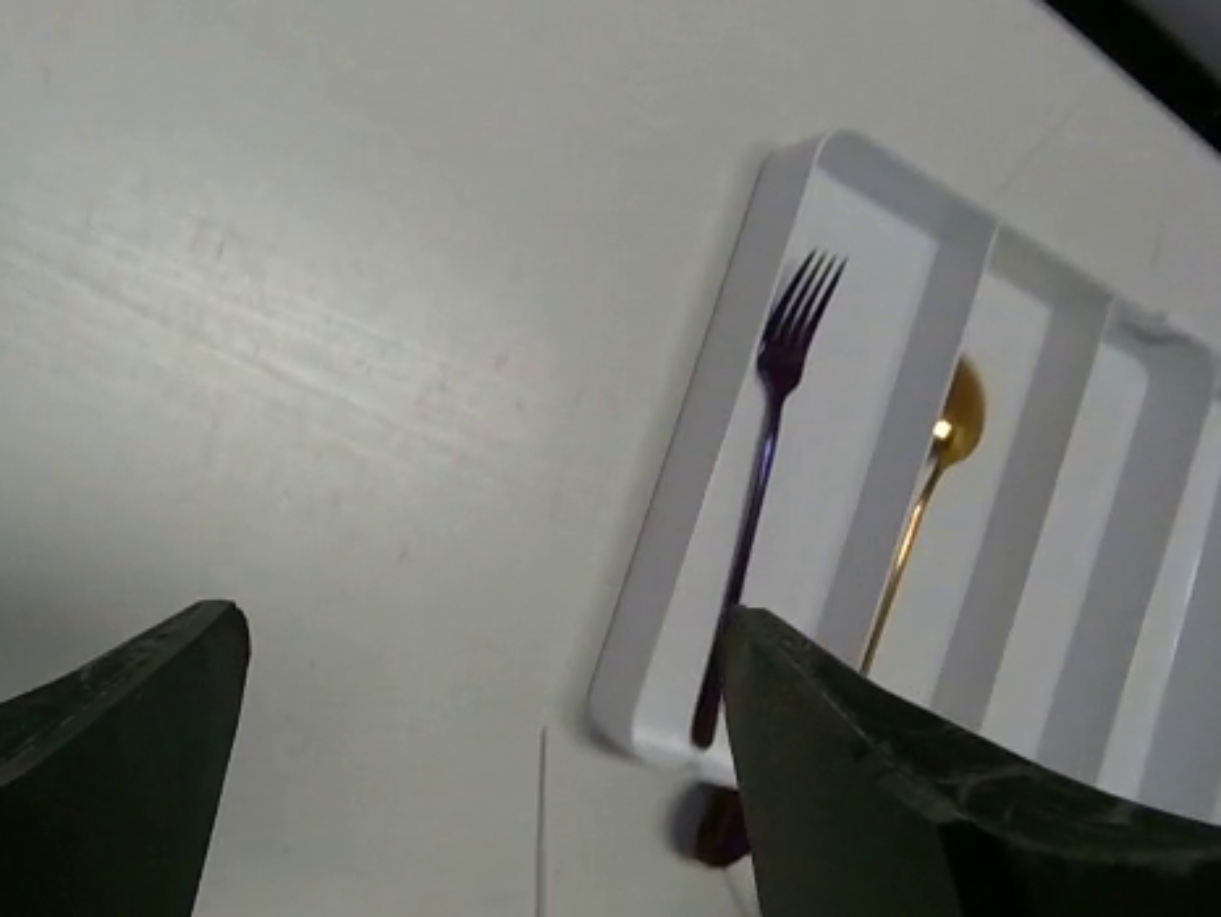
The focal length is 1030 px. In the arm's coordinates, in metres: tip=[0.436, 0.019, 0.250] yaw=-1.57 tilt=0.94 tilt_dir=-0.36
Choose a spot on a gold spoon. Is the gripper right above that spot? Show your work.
Gold spoon: pixel (960, 417)
Where the gripper would land: (215, 542)
Error right in the picture ≈ 0.332 m
Error up in the picture ≈ 0.052 m
Picture right, in the arm's axes = (cos(yaw), sin(yaw)) = (cos(-1.57), sin(-1.57)) = (0.001, -1.000)
Picture up, in the arm's axes = (-sin(yaw), cos(yaw)) = (1.000, 0.001)
Move = error right * picture right + error up * picture up = 0.332 * (0.001, -1.000) + 0.052 * (1.000, 0.001) = (0.052, -0.332) m
Target = tip + move = (0.436, 0.019) + (0.052, -0.332) = (0.488, -0.313) m
Distance to move = sqrt(0.052^2 + (-0.332)^2) = 0.336 m
Lined up (within 0.02 m)? 0.336 >= 0.02, so no
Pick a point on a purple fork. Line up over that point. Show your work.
Purple fork: pixel (758, 506)
Where the gripper would land: (215, 542)
Error right in the picture ≈ 0.225 m
Error up in the picture ≈ 0.011 m
Picture right, in the arm's axes = (cos(yaw), sin(yaw)) = (cos(-1.57), sin(-1.57)) = (0.001, -1.000)
Picture up, in the arm's axes = (-sin(yaw), cos(yaw)) = (1.000, 0.001)
Move = error right * picture right + error up * picture up = 0.225 * (0.001, -1.000) + 0.011 * (1.000, 0.001) = (0.011, -0.225) m
Target = tip + move = (0.436, 0.019) + (0.011, -0.225) = (0.447, -0.206) m
Distance to move = sqrt(0.011^2 + (-0.225)^2) = 0.225 m
Lined up to begin with (within 0.02 m)? 0.225 >= 0.02, so no
